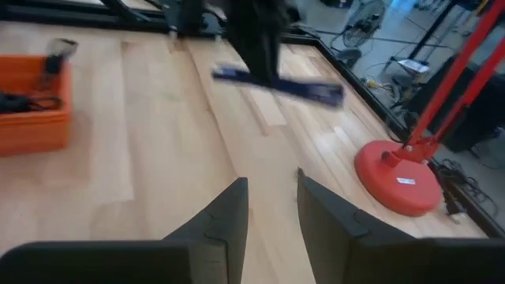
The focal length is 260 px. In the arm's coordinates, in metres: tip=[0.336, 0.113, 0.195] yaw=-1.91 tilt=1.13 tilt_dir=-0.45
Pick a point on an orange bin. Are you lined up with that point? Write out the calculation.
Orange bin: at (34, 130)
Going straight down, the gripper lands: below the picture
Error right in the picture ~ -0.220 m
Error up in the picture ~ 0.143 m
Picture right, in the arm's axes = (cos(yaw), sin(yaw)) = (cos(-1.91), sin(-1.91)) = (-0.333, -0.943)
Picture up, in the arm's axes = (-sin(yaw), cos(yaw)) = (0.943, -0.333)
Move = error right * picture right + error up * picture up = -0.220 * (-0.333, -0.943) + 0.143 * (0.943, -0.333) = (0.208, 0.160) m
New position = tip + move = (0.336, 0.113) + (0.208, 0.160) = (0.544, 0.273) m
Distance to move = sqrt(0.208**2 + 0.160**2) = 0.262 m
Lined up (within 0.02 m)? 0.262 >= 0.02, so no
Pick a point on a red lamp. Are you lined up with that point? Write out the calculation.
Red lamp: at (395, 173)
Going straight down, the gripper lands: below the picture
Error right in the picture ~ 0.285 m
Error up in the picture ~ 0.194 m
Picture right, in the arm's axes = (cos(yaw), sin(yaw)) = (cos(-1.91), sin(-1.91)) = (-0.333, -0.943)
Picture up, in the arm's axes = (-sin(yaw), cos(yaw)) = (0.943, -0.333)
Move = error right * picture right + error up * picture up = 0.285 * (-0.333, -0.943) + 0.194 * (0.943, -0.333) = (0.088, -0.333) m
New position = tip + move = (0.336, 0.113) + (0.088, -0.333) = (0.424, -0.220) m
Distance to move = sqrt(0.088**2 + (-0.333)**2) = 0.344 m
Lined up (within 0.02 m)? 0.344 >= 0.02, so no
